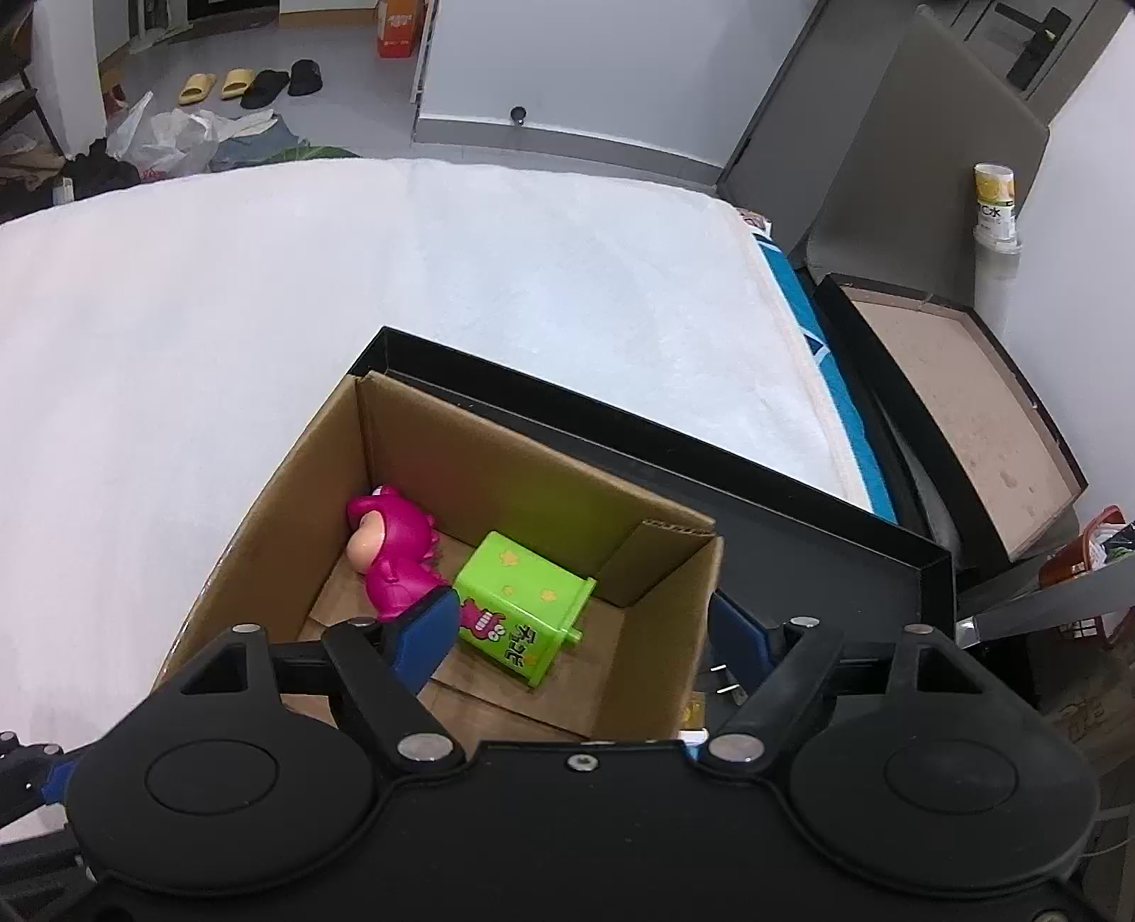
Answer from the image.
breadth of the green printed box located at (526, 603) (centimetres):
6
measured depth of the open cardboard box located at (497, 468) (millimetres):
204
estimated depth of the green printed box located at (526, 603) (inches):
8
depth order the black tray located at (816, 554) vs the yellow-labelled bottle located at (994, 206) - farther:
yellow-labelled bottle
